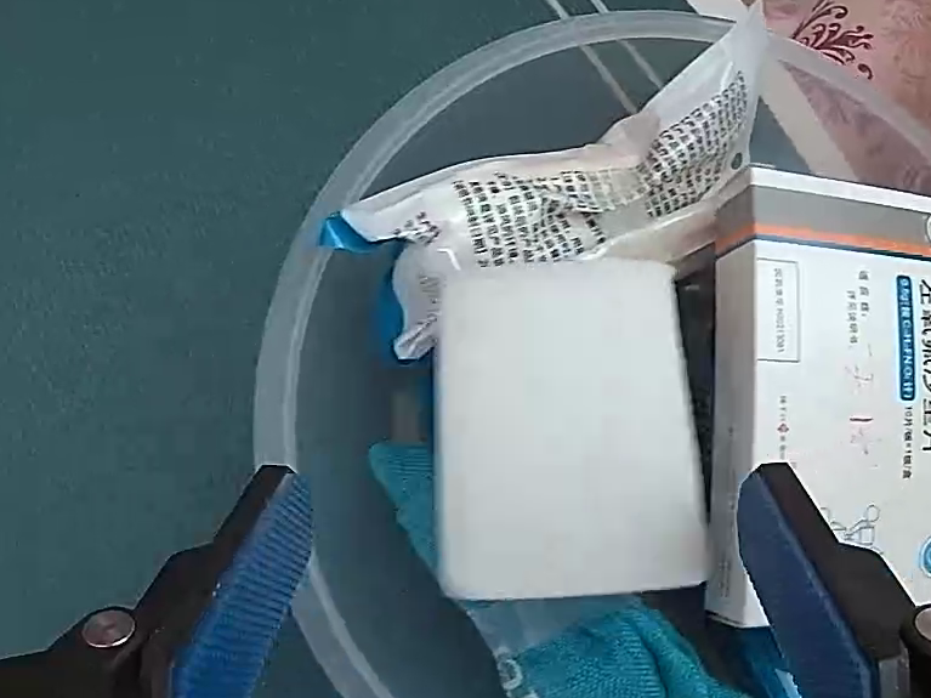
What's the actual width across the white sponge block located at (568,457)?
Answer:
1.7 inches
